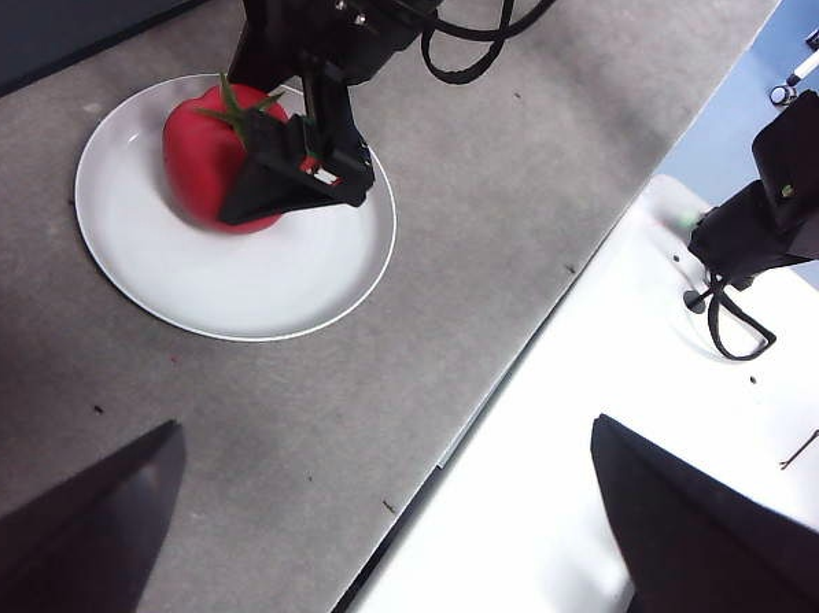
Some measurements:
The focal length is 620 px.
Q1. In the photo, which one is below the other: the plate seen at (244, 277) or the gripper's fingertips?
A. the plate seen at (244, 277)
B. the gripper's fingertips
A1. B. the gripper's fingertips

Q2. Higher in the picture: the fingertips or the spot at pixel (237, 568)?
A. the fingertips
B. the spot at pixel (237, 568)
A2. A. the fingertips

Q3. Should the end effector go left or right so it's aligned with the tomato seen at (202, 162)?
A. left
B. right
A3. A. left

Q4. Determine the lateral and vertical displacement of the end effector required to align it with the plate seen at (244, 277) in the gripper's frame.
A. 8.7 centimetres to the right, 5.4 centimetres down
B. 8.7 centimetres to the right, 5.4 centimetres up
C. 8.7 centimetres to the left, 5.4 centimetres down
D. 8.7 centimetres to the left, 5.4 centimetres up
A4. C. 8.7 centimetres to the left, 5.4 centimetres down

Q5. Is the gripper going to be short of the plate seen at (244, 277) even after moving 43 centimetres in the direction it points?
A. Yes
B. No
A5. B. No

